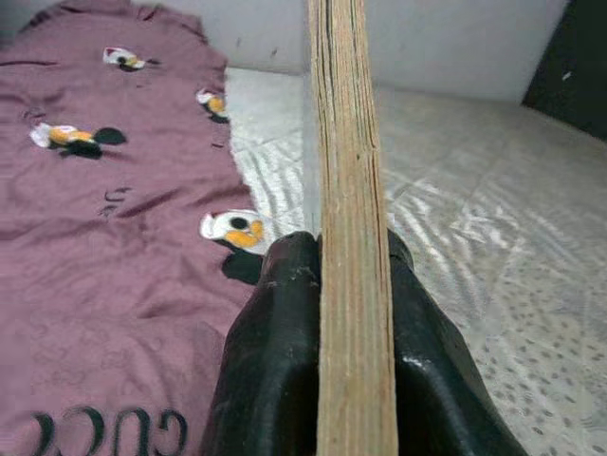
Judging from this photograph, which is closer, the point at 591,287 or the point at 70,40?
the point at 591,287

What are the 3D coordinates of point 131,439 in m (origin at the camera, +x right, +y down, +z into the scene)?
(-0.088, 0.108, 0.195)

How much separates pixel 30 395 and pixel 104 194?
0.316 m

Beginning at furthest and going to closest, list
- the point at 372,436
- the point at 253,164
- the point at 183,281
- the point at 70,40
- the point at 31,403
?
the point at 70,40 > the point at 253,164 > the point at 183,281 > the point at 31,403 > the point at 372,436

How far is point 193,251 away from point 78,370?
7.70 inches

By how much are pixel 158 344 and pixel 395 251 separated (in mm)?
217

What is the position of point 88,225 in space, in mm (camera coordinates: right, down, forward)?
(-226, -2, 401)

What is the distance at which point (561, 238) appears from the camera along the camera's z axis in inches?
24.24

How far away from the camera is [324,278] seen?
64mm

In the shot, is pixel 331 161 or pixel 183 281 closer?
pixel 331 161

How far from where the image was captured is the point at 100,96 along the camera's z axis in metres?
0.728

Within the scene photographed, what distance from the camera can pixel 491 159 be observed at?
0.904 meters

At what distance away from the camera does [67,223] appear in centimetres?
39.8

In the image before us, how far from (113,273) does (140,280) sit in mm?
30

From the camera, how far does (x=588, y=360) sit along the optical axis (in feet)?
1.276

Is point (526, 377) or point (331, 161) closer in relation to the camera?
point (331, 161)

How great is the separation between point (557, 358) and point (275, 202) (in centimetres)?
38.4

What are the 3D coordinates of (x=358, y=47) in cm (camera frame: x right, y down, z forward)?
(1.2, -4.2, 8.9)

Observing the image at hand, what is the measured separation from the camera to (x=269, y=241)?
1.556 feet

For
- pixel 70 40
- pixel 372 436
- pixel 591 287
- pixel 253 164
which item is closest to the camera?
pixel 372 436

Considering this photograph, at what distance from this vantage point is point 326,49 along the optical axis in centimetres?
8.5

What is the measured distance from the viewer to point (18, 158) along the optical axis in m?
0.509

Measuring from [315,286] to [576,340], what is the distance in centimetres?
46.3
